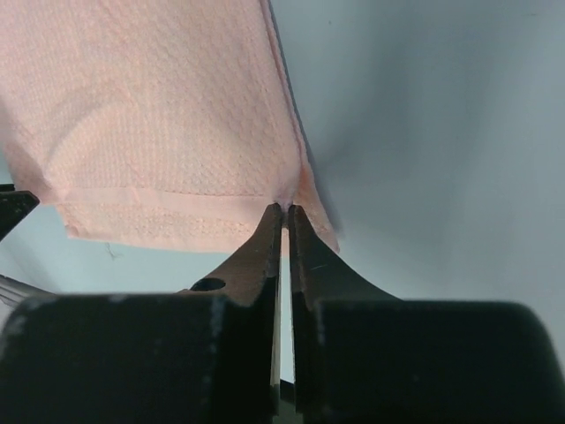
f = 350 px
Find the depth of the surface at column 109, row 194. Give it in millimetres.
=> 239 mm.
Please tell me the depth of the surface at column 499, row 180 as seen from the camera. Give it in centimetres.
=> 12.3 cm.
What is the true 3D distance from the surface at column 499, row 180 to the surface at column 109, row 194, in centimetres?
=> 23.1 cm.
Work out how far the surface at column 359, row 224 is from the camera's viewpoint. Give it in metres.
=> 0.160 m.
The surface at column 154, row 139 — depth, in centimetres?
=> 19.4 cm.
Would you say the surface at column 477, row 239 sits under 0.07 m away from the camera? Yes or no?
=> No.
